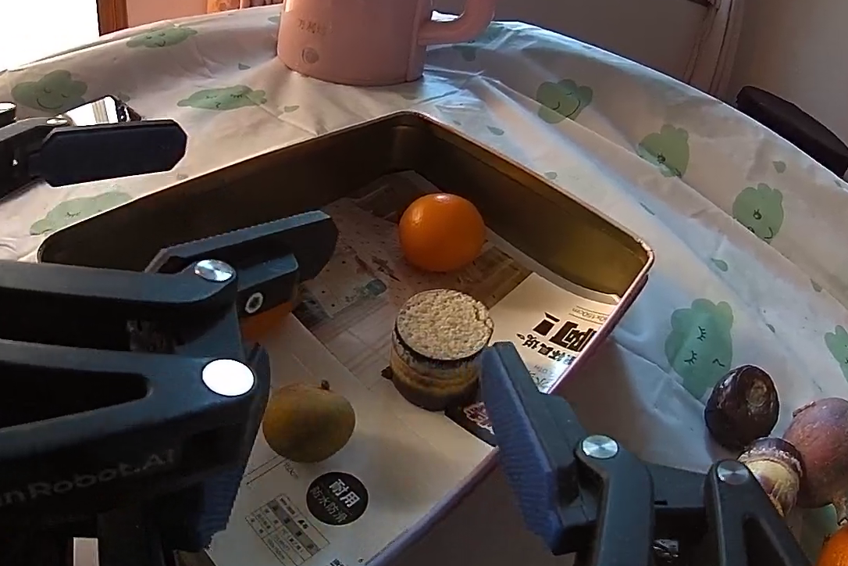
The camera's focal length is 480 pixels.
To close the gap between the small orange fruit at (443, 226) and the yellow fruit at (308, 424) by moving only the yellow fruit at (308, 424), which way should the arm slide it in the image, right or left?
right
Trimming the image from the top edge downward, which of the yellow fruit at (308, 424) or the small orange fruit at (443, 226) stays visible longer?
the yellow fruit
Someone named the side of the yellow fruit at (308, 424) that the small orange fruit at (443, 226) is on and got it right. Which side did they name, left or right?
right
